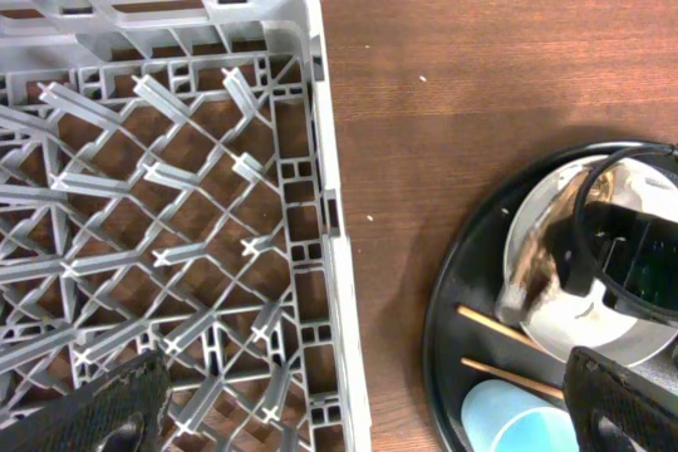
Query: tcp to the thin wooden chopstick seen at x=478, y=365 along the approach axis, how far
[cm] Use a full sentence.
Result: Ignoring sideways offset, the thin wooden chopstick seen at x=478, y=365 is ahead of the fingertips along the gripper's axis by 20cm.
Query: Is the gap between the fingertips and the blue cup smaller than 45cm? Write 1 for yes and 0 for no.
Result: 1
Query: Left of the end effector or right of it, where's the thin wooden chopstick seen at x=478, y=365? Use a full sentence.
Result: The thin wooden chopstick seen at x=478, y=365 lies to the gripper's right.
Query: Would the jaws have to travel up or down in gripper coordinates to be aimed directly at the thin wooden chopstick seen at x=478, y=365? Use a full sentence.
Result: In the end effector's frame, the vertical direction toward the thin wooden chopstick seen at x=478, y=365 is down.
